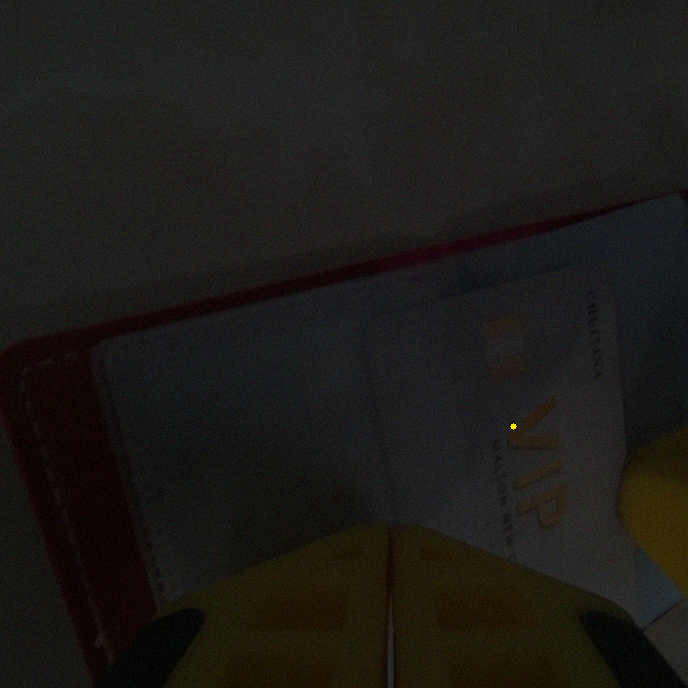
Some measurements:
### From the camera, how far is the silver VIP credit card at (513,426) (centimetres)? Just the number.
10.6

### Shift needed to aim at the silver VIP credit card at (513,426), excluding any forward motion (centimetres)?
2.3 to the right, 1.1 up

